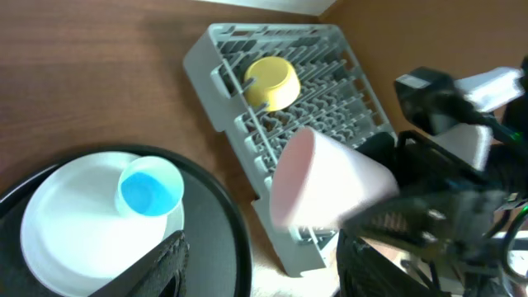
how far left-right is the plate at column 83, row 242 relative to the hand Answer: left: 23.1 centimeters
how far left-right is the cup at column 149, row 193 relative to the hand Answer: left: 17.0 centimeters
by how far is the plate at column 83, row 242 above or below the gripper axis in the wrist cam image Answer: down: 18.4 centimeters
From this vantage point, how far off is the cup at column 149, row 193? Answer: 39.4 centimeters
